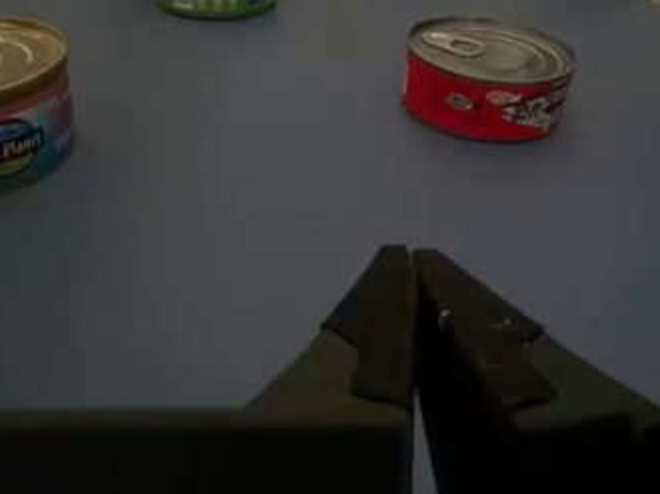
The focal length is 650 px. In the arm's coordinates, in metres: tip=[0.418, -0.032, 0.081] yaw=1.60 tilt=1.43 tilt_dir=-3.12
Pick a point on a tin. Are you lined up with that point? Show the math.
Tin: pixel (489, 67)
Where the gripper would land if lowered straight down: below the picture
Offset right in the picture ≈ 0.050 m
Offset up in the picture ≈ 0.203 m
Picture right, in the arm's axes = (cos(yaw), sin(yaw)) = (cos(1.60), sin(1.60)) = (-0.029, 1.000)
Picture up, in the arm's axes = (-sin(yaw), cos(yaw)) = (-1.000, -0.029)
Move = offset right × picture right + offset up × picture up = 0.050 × (-0.029, 1.000) + 0.203 × (-1.000, -0.029) = (-0.204, 0.044) m
Target = tip + move = (0.418, -0.032) + (-0.204, 0.044) = (0.214, 0.012) m
Length of the move = √((-0.204)² + 0.044²) = 0.209 m
Lined up (within 0.02 m)? 0.209 ≥ 0.02, so no
